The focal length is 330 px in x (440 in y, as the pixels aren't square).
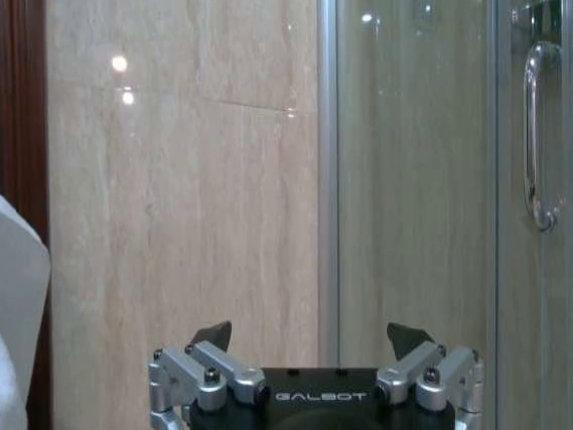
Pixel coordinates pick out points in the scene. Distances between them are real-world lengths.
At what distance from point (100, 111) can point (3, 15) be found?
0.157 m

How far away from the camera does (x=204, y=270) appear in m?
0.647

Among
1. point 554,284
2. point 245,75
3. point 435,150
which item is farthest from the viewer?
point 245,75

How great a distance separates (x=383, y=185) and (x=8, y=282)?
0.553 metres

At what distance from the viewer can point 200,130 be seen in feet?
2.106

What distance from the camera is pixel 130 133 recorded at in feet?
1.952

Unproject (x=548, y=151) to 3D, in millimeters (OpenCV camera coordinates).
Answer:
(284, -51, 348)

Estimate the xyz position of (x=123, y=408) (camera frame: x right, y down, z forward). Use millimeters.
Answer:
(-293, 261, 592)

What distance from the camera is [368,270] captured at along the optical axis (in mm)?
657

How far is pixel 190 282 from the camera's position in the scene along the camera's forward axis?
2.086 ft

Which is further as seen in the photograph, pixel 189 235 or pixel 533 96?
pixel 189 235

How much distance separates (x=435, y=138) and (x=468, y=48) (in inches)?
4.00

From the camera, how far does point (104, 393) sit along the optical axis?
58.1cm

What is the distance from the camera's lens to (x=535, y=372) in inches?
14.27

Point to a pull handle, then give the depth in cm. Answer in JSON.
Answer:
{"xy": [532, 135], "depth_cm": 35.7}

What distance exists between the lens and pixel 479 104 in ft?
1.399

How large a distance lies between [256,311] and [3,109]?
1.616 ft

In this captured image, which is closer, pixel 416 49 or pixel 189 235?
pixel 416 49
